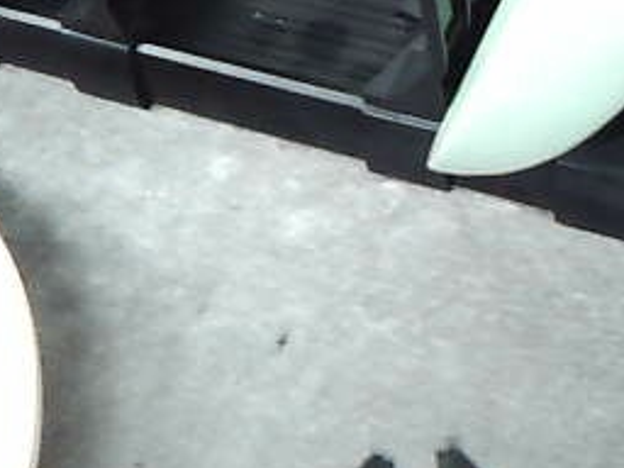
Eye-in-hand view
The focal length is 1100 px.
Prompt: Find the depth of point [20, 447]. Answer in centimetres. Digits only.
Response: 25.7

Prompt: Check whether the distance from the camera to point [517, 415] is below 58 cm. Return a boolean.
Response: true

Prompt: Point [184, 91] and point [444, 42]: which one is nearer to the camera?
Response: point [444, 42]

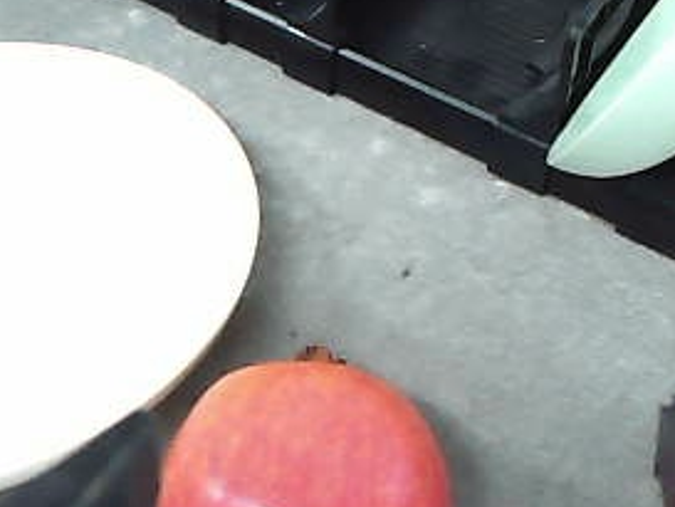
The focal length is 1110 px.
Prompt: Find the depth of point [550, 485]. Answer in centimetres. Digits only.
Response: 33.4

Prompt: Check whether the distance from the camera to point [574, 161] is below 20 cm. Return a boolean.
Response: false

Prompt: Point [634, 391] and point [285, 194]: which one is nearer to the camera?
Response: point [634, 391]

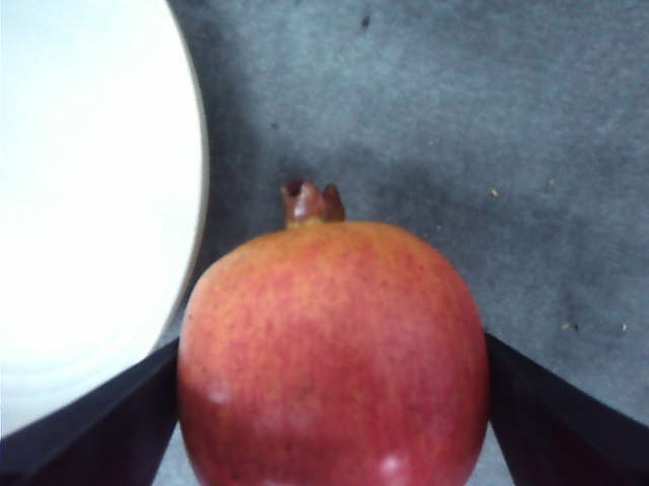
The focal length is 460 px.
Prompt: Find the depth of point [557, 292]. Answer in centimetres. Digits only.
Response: 13.9

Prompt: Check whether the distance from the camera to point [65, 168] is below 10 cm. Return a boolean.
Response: false

